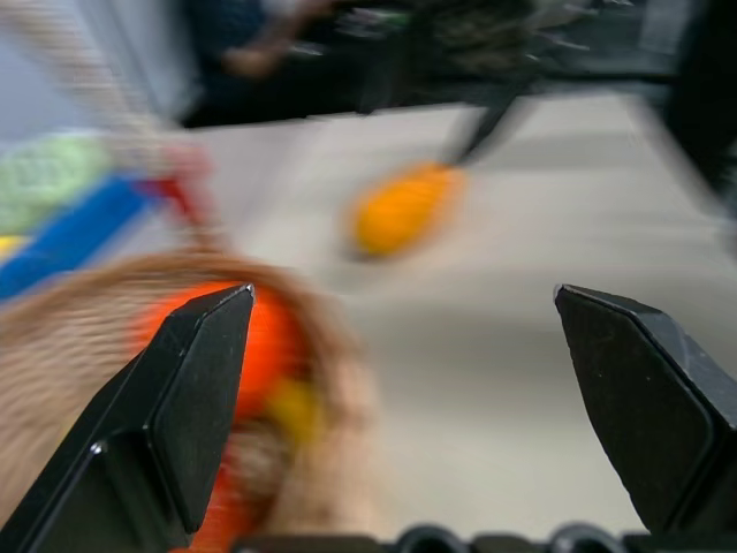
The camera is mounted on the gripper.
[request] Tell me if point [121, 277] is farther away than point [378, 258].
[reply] no
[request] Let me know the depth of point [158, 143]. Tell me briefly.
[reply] Maybe 18 cm.
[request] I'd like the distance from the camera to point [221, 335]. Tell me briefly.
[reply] About 8 cm.
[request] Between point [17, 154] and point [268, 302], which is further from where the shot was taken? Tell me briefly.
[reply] It would be point [17, 154].
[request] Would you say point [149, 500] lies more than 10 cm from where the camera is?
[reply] no
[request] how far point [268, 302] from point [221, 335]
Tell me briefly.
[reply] About 14 cm apart.
